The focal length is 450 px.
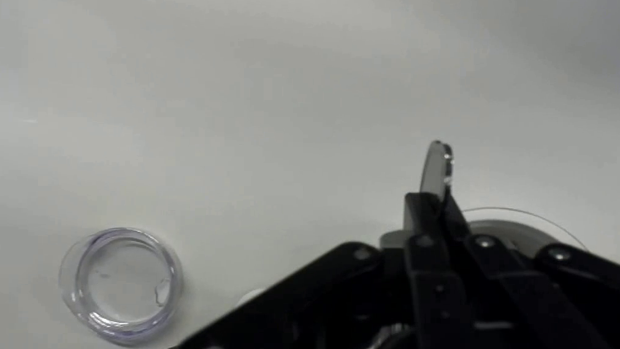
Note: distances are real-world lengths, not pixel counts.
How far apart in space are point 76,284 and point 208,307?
96mm

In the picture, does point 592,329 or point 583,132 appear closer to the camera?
point 592,329

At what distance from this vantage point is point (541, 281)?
0.10 m

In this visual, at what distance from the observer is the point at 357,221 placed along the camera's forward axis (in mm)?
320

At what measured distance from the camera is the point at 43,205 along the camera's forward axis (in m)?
0.34

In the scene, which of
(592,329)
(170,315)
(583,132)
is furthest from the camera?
(170,315)

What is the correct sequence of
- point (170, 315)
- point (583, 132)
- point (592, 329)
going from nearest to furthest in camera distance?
point (592, 329)
point (583, 132)
point (170, 315)

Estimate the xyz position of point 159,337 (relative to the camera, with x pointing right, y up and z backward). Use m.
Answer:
(-0.108, -0.118, -0.336)

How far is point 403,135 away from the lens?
31.6 cm

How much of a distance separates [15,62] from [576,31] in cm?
40.2

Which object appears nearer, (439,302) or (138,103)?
(439,302)

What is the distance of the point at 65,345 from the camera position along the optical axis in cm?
34.4

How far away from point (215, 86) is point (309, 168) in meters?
0.09

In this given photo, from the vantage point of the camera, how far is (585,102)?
0.30 meters

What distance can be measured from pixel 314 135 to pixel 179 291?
14.7 cm

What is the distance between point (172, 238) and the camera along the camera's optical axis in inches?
13.16

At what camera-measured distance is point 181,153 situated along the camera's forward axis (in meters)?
0.33

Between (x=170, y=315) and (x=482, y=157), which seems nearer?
(x=482, y=157)

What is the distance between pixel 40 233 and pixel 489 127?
0.33 meters

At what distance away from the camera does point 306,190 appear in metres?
0.32

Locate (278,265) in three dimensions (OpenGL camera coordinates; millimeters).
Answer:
(-22, -66, -326)

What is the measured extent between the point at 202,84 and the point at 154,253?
0.13 meters

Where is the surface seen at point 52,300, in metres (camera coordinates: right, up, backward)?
(-0.187, -0.092, -0.344)
